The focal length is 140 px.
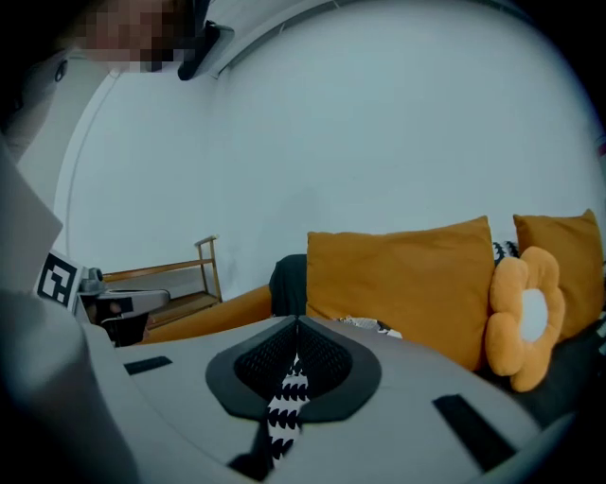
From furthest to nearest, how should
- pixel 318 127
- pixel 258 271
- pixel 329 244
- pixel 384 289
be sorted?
pixel 258 271
pixel 318 127
pixel 329 244
pixel 384 289

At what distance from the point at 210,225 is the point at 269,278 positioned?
0.64 metres

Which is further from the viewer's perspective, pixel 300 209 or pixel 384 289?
pixel 300 209

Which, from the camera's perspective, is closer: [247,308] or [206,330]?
[206,330]

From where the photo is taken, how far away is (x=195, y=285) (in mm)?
829

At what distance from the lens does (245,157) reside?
0.74 metres

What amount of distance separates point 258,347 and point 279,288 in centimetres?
50.3

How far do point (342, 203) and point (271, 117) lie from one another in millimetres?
657

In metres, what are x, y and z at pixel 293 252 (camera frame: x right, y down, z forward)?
(-0.037, 0.036, 0.631)

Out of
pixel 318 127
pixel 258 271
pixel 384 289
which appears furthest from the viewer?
pixel 258 271

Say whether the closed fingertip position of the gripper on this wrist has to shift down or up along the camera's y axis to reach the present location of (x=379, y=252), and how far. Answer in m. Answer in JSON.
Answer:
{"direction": "up", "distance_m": 0.035}

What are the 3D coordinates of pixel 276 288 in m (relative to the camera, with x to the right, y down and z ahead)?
(-0.100, 0.174, 0.543)

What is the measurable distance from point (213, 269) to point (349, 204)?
0.74 m

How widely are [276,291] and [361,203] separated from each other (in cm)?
45.5

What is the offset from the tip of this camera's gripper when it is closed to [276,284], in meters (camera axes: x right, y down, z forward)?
(-0.094, 0.104, 0.447)

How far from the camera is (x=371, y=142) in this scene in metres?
0.43

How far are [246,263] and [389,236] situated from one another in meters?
0.73

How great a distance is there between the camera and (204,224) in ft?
3.04

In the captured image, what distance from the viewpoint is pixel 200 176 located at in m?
0.86

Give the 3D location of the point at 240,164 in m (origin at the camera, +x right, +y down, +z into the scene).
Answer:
(-0.368, -0.487, 0.765)

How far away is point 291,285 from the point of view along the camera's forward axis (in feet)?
1.76

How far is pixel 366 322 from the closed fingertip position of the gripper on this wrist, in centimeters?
23.0

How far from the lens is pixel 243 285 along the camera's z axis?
814 millimetres

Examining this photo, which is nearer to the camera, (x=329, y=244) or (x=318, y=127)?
(x=329, y=244)

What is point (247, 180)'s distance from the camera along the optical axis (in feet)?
2.44

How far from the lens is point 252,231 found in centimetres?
75.0

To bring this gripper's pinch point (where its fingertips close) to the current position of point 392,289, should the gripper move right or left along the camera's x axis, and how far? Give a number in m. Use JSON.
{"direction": "right", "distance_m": 0.192}
